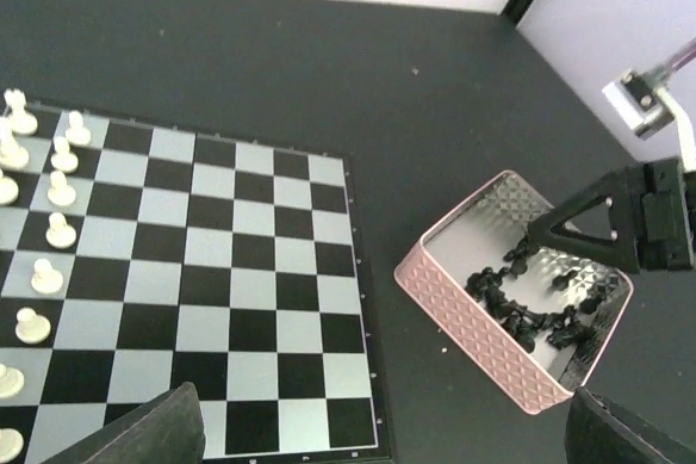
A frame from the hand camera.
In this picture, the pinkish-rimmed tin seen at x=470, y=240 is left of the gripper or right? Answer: Right
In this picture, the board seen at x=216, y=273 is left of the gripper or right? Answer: Left
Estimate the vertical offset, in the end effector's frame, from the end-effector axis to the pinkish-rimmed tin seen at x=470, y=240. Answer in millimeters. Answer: 115 millimeters down
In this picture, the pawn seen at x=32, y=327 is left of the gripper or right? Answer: Left
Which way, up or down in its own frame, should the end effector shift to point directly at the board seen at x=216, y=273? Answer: Down
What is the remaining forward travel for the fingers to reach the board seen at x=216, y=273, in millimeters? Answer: 215 millimeters
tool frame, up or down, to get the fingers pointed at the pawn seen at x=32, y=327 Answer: Down
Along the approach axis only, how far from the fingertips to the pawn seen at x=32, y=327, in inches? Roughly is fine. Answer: 5 inches
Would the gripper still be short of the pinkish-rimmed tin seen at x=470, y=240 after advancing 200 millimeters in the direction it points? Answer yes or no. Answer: Yes
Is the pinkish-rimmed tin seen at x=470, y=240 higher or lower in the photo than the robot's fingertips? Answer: Higher
